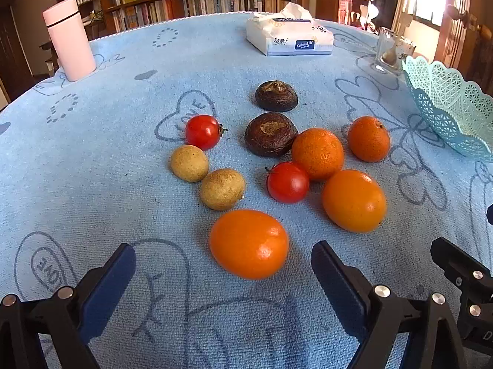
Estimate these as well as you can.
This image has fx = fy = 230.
With zero at the image's left edge, would a horizontal ruler reading at the small yellow fruit located at (189,164) exceed one at the small red tomato located at (288,182)? Answer in JSON.

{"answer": "no"}

After a left-right mirror of this image, would the pink bottle located at (61,18) sit in the right or left half? Answer in JSON.

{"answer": "right"}

If someone looked at this image through the back of the sheet, on which side of the small red tomato located at (288,182) would they see the pink bottle located at (61,18), right or left? Answer in JSON.

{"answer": "right"}

